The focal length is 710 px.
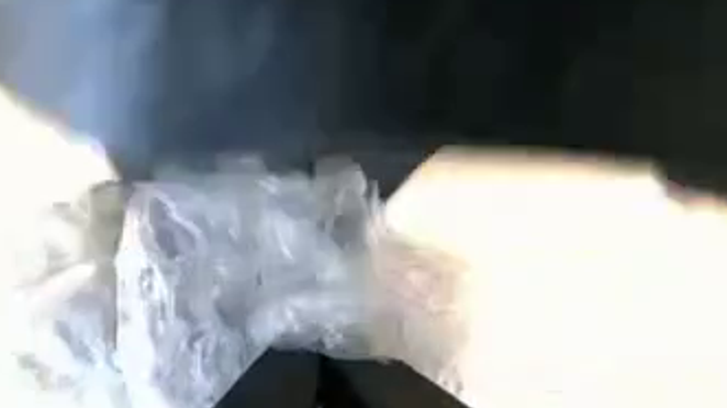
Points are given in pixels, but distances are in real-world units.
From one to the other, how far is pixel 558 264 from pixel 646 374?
0.146ft

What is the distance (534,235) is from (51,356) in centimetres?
19.5

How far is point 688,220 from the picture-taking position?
280 mm

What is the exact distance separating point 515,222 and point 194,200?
0.18 metres

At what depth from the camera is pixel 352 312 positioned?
100mm

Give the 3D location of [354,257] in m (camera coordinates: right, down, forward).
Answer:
(-0.002, 0.008, 0.105)

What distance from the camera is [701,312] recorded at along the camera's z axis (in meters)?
0.26

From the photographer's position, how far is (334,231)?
0.354ft

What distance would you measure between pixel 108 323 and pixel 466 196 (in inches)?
7.26

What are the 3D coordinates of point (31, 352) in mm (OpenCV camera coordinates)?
(-50, 22, 100)

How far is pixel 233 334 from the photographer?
0.334ft

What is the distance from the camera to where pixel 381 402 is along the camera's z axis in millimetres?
78

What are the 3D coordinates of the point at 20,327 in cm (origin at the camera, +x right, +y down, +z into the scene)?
(-5.2, 1.9, 10.1)

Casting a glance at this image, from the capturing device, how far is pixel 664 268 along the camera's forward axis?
264mm

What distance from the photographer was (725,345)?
249mm

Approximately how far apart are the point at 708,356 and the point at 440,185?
0.10 metres

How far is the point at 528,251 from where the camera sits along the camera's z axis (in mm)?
259
